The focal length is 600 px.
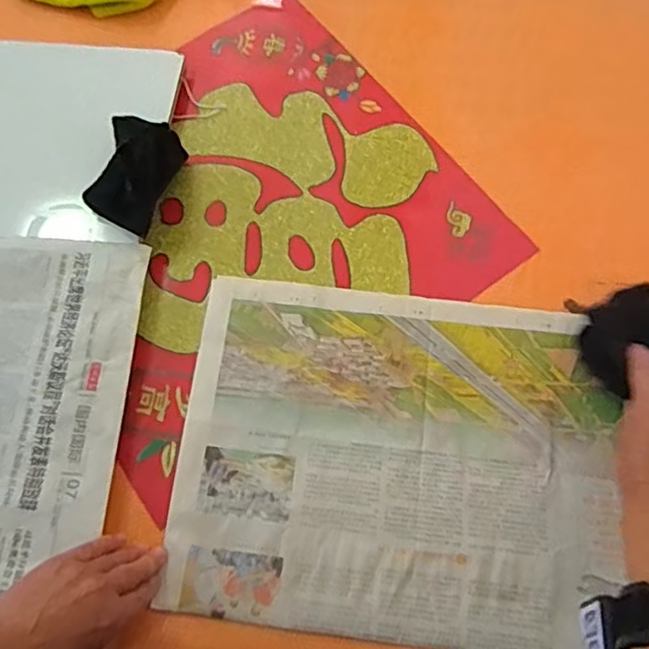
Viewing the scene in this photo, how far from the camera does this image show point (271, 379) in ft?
1.697

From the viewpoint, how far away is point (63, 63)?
616 millimetres

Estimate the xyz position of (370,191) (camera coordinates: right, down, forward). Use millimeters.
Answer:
(45, -131, 583)

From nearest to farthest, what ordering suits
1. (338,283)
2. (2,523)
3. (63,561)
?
1. (63,561)
2. (2,523)
3. (338,283)

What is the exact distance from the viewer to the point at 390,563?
473 mm

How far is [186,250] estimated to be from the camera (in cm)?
56.3

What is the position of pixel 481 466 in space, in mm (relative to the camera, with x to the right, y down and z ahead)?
(127, 114, 499)

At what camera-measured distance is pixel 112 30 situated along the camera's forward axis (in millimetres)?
672

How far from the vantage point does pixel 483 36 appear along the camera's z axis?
0.648 meters

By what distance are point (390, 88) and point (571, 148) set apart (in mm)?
195

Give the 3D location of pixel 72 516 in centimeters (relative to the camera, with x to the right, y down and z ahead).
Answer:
(-19.4, 14.7, 46.5)

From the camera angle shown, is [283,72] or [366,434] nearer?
[366,434]

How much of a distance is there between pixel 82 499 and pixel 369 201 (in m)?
0.362

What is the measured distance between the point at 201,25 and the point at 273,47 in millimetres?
107

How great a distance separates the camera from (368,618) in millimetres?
460

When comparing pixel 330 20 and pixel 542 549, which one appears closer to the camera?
pixel 542 549

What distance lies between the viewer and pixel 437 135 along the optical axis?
1.993 ft

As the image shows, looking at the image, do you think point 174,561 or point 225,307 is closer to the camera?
point 174,561

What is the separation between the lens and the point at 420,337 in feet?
1.743

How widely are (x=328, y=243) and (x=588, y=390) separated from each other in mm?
261

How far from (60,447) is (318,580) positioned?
230 mm

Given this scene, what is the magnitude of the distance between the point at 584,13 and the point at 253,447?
1.951ft

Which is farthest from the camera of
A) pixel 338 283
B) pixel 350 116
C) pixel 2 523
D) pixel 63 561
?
pixel 350 116
